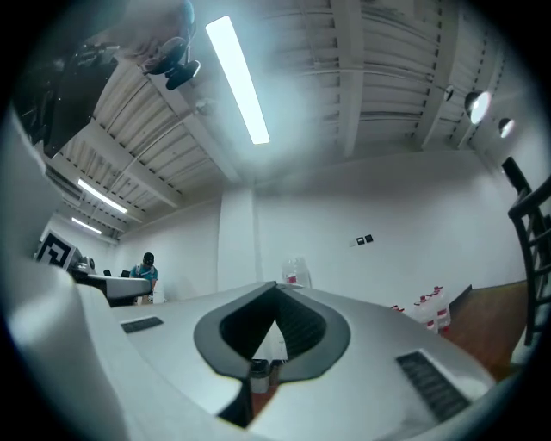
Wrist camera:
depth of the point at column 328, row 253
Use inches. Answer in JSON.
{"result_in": 59.9}
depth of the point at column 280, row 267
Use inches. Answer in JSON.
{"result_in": 62.7}
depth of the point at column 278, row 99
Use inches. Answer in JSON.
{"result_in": 50.4}
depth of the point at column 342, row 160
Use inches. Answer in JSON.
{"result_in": 76.6}
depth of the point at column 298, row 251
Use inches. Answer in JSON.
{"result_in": 63.8}
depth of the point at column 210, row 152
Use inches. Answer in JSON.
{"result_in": 58.2}
